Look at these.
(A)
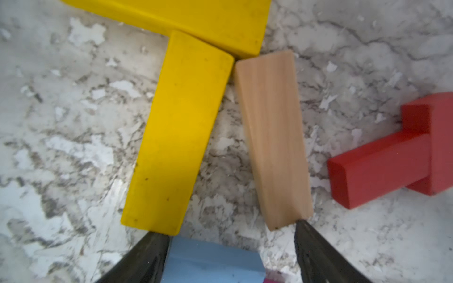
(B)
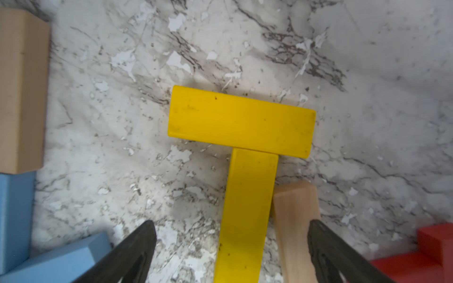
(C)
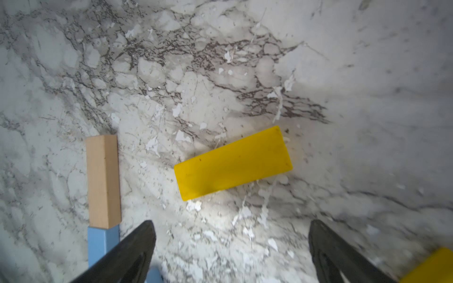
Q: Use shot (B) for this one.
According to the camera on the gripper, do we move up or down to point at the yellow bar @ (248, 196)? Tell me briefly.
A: Shift up, then it points at the yellow bar @ (248, 196).
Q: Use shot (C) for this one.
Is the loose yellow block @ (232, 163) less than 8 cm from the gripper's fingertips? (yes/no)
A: Yes.
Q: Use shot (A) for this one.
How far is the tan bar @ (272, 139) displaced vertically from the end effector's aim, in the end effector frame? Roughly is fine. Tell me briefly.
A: Around 5 cm up, I think.
